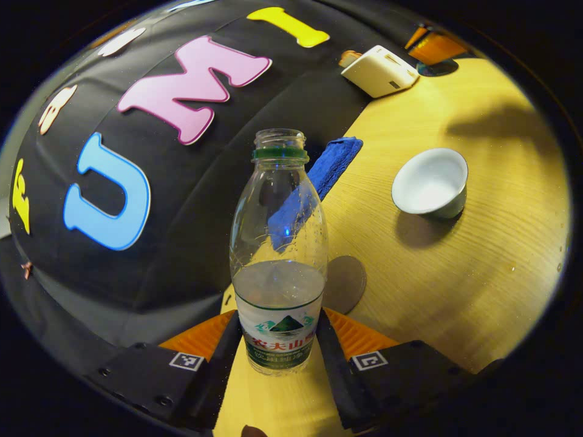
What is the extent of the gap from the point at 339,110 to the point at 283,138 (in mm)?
488

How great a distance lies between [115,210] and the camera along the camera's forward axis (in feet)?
1.130

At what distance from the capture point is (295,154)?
0.306ft

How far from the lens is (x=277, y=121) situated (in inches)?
16.54

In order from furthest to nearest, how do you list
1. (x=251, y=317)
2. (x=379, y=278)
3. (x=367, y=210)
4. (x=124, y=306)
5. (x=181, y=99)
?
(x=124, y=306)
(x=181, y=99)
(x=367, y=210)
(x=379, y=278)
(x=251, y=317)

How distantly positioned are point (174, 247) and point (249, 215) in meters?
0.473

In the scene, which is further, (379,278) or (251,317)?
(379,278)

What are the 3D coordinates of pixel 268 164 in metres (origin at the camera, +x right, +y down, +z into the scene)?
(-0.011, -0.031, 0.095)

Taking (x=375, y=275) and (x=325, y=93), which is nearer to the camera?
(x=375, y=275)

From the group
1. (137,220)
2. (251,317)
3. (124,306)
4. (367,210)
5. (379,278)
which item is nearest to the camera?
(251,317)

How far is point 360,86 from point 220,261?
0.724 metres

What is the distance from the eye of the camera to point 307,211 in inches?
3.80

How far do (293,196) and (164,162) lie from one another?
41.8 centimetres

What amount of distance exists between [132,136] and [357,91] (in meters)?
0.625

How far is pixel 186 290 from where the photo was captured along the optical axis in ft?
1.731

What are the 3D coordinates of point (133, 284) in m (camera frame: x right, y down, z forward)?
(-0.505, 0.243, 0.445)

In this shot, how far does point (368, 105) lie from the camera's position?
479 mm

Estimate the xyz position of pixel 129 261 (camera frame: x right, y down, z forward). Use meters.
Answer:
(-0.469, 0.142, 0.414)

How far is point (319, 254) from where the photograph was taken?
0.101 m

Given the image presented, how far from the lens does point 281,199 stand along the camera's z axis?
3.65 inches

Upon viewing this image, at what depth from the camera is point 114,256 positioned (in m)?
0.388

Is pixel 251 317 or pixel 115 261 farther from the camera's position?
pixel 115 261

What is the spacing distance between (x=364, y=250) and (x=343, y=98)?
0.492m
